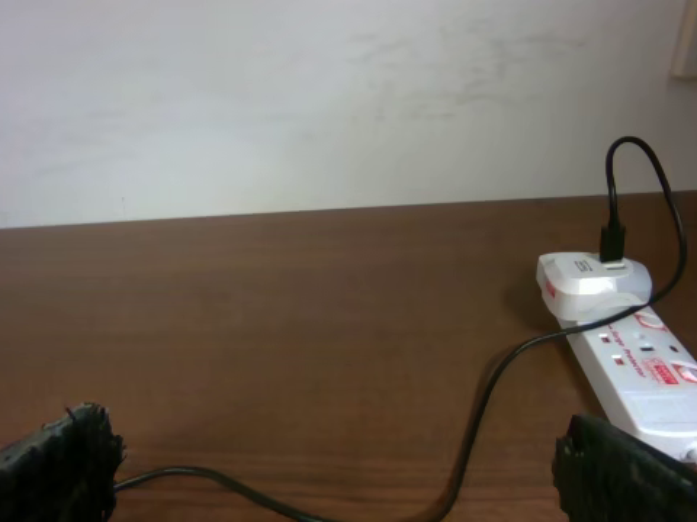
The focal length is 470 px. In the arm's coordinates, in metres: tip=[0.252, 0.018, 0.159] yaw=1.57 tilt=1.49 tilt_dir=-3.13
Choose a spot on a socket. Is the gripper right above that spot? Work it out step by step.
Socket: pixel (648, 373)
Where the gripper would land: below the picture
Offset right in the picture ≈ 0.180 m
Offset up in the picture ≈ 0.160 m
Picture right, in the arm's axes = (cos(yaw), sin(yaw)) = (cos(1.57), sin(1.57)) = (0.001, 1.000)
Picture up, in the arm's axes = (-sin(yaw), cos(yaw)) = (-1.000, 0.001)
Move = offset right × picture right + offset up × picture up = 0.180 × (0.001, 1.000) + 0.160 × (-1.000, 0.001) = (-0.160, 0.180) m
New position = tip + move = (0.252, 0.018) + (-0.160, 0.180) = (0.092, 0.198) m
Distance to move = √((-0.160)² + 0.180²) = 0.241 m
Lined up (within 0.02 m)? 0.241 ≥ 0.02, so no
